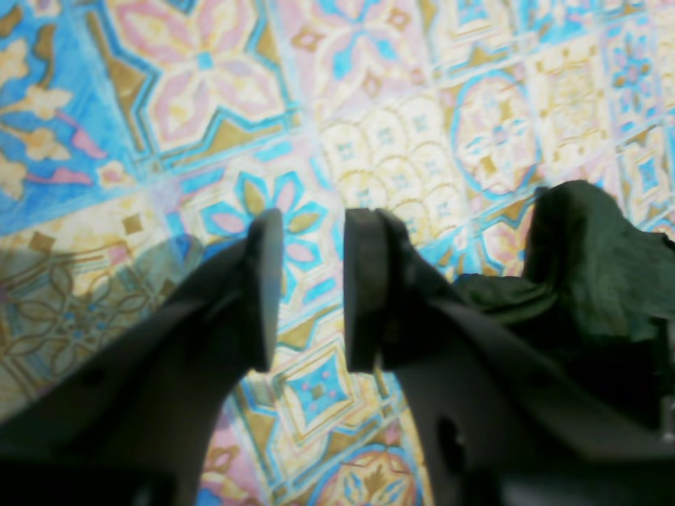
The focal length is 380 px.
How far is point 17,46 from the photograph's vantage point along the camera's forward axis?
0.146 m

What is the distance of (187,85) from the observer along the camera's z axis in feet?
0.578

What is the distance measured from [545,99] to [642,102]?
0.132m

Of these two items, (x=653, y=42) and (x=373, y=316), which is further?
(x=653, y=42)

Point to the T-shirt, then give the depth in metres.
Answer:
[600, 266], 0.287 metres

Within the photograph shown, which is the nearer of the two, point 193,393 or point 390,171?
point 193,393

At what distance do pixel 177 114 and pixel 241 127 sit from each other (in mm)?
30

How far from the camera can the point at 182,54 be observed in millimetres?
175

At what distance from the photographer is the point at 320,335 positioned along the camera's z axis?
21.3cm

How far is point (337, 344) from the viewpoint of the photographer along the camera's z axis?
218 mm

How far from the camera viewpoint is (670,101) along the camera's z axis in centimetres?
36.9

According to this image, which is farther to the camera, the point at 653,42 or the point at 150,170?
the point at 653,42

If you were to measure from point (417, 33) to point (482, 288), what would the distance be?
0.549ft

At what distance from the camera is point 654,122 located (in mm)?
359

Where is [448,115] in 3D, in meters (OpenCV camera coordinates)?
(0.071, -0.089, 0.249)

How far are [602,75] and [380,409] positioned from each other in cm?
32.2

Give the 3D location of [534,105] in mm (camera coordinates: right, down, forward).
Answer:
(145, -108, 286)

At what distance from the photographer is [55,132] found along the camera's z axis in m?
0.153
